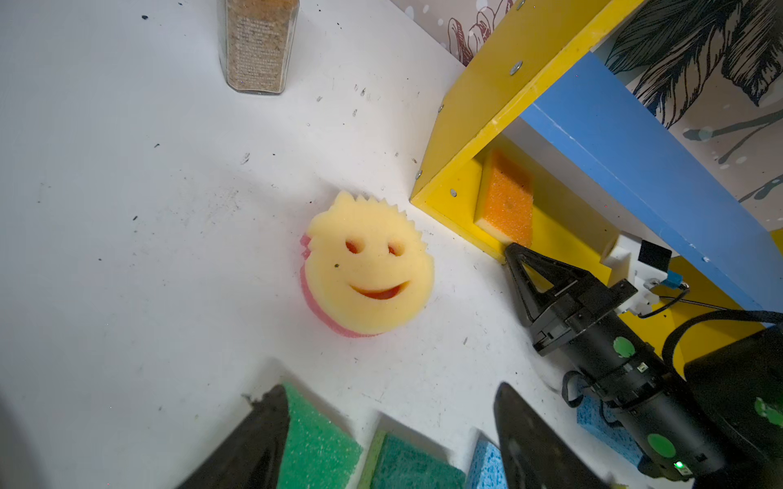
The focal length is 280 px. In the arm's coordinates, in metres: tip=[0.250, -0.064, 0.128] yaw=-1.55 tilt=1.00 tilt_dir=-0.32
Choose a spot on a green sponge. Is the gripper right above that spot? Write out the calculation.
Green sponge: pixel (398, 467)
Spot straight below the gripper: (305, 390)
Offset right in the image: about 0.061 m
Offset up in the image: about -0.042 m
Image right, in the arm's axes = (cos(yaw), sin(yaw)) = (cos(-1.55), sin(-1.55)) = (0.021, -1.000)
Image up, in the arm's axes = (-sin(yaw), cos(yaw)) = (1.000, 0.021)
Move = offset right * image right + offset up * image up = 0.061 * (0.021, -1.000) + (-0.042) * (1.000, 0.021) = (-0.041, -0.062) m
New position = tip + move = (0.250, -0.064) + (-0.041, -0.062) = (0.209, -0.126) m
Length of the move = sqrt((-0.041)^2 + (-0.062)^2) = 0.074 m
Lined up (within 0.02 m)? 0.074 >= 0.02, so no
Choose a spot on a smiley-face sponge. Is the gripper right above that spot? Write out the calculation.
Smiley-face sponge: pixel (368, 270)
Spot straight below the gripper: (305, 390)
Offset right in the image: about 0.028 m
Offset up in the image: about 0.074 m
Image right, in the arm's axes = (cos(yaw), sin(yaw)) = (cos(-1.55), sin(-1.55)) = (0.021, -1.000)
Image up, in the arm's axes = (-sin(yaw), cos(yaw)) = (1.000, 0.021)
Move = offset right * image right + offset up * image up = 0.028 * (0.021, -1.000) + 0.074 * (1.000, 0.021) = (0.075, -0.026) m
New position = tip + move = (0.250, -0.064) + (0.075, -0.026) = (0.325, -0.090) m
Length of the move = sqrt(0.075^2 + (-0.026)^2) = 0.079 m
Lined up (within 0.02 m)? 0.079 >= 0.02, so no
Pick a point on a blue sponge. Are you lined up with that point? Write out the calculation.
Blue sponge: pixel (487, 455)
Spot straight below the gripper: (305, 390)
Offset right in the image: about 0.145 m
Offset up in the image: about -0.045 m
Image right, in the arm's axes = (cos(yaw), sin(yaw)) = (cos(-1.55), sin(-1.55)) = (0.021, -1.000)
Image up, in the arm's axes = (-sin(yaw), cos(yaw)) = (1.000, 0.021)
Move = offset right * image right + offset up * image up = 0.145 * (0.021, -1.000) + (-0.045) * (1.000, 0.021) = (-0.042, -0.146) m
New position = tip + move = (0.250, -0.064) + (-0.042, -0.146) = (0.208, -0.210) m
Length of the move = sqrt((-0.042)^2 + (-0.146)^2) = 0.152 m
Lined up (within 0.02 m)? 0.152 >= 0.02, so no
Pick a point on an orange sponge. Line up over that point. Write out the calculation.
Orange sponge: pixel (504, 206)
Spot straight below the gripper: (305, 390)
Offset right in the image: about 0.196 m
Offset up in the image: about 0.176 m
Image right, in the arm's axes = (cos(yaw), sin(yaw)) = (cos(-1.55), sin(-1.55)) = (0.021, -1.000)
Image up, in the arm's axes = (-sin(yaw), cos(yaw)) = (1.000, 0.021)
Move = offset right * image right + offset up * image up = 0.196 * (0.021, -1.000) + 0.176 * (1.000, 0.021) = (0.180, -0.192) m
New position = tip + move = (0.250, -0.064) + (0.180, -0.192) = (0.430, -0.256) m
Length of the move = sqrt(0.180^2 + (-0.192)^2) = 0.263 m
Lined up already (within 0.02 m)? 0.263 >= 0.02, so no
